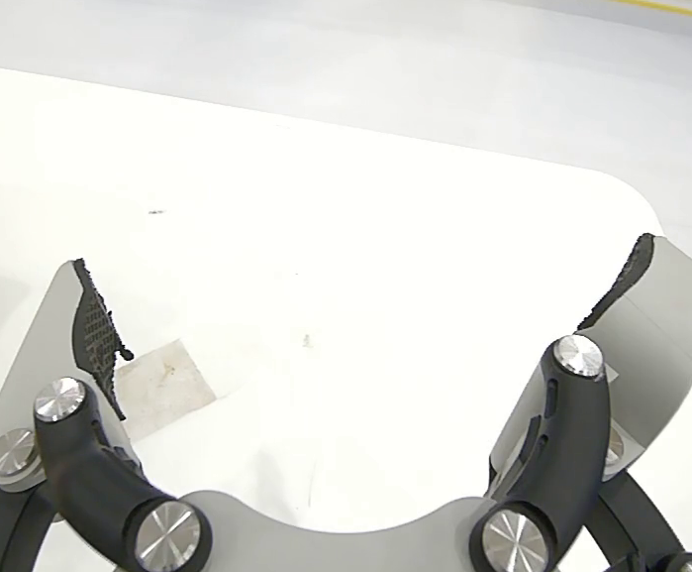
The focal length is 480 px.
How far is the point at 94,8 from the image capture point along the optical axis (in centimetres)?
171.8

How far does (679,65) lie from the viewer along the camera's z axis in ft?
6.373

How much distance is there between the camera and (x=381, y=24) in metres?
1.837

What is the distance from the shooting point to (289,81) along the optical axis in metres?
1.571

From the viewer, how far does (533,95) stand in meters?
1.671

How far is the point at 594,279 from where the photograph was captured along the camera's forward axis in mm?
403

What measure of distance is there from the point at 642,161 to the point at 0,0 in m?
2.490

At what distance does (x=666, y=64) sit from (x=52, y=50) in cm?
249.7

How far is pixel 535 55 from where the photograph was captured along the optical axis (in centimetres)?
183.5

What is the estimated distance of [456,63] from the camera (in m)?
1.737

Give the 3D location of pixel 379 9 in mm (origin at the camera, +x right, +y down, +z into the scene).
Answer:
(109, -1184, 1908)

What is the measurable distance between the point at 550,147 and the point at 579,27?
0.984 m

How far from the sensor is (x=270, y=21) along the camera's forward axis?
1.769m

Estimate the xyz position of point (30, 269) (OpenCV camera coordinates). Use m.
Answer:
(-0.236, -0.012, 0.347)

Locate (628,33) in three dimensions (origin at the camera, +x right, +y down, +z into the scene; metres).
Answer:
(1.323, -1.183, 2.054)
